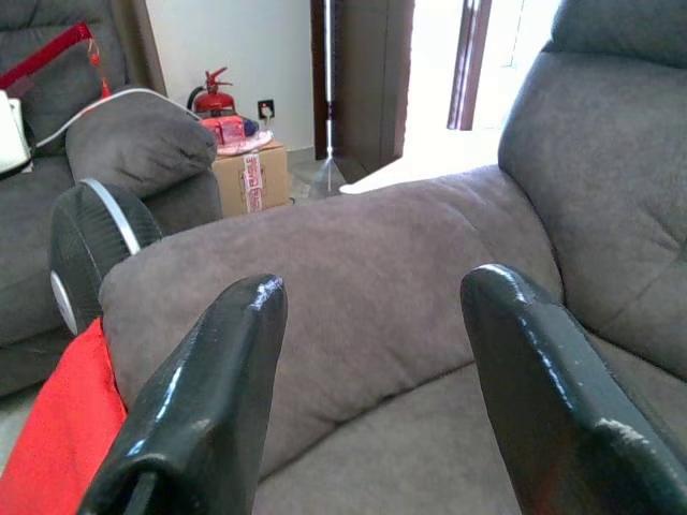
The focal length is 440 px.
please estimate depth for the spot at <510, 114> 69.4 cm
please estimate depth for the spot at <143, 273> 46.0 cm
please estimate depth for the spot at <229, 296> 8.5 cm
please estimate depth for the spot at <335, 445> 43.5 cm
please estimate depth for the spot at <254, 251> 47.8 cm
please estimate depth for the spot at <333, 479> 40.5 cm
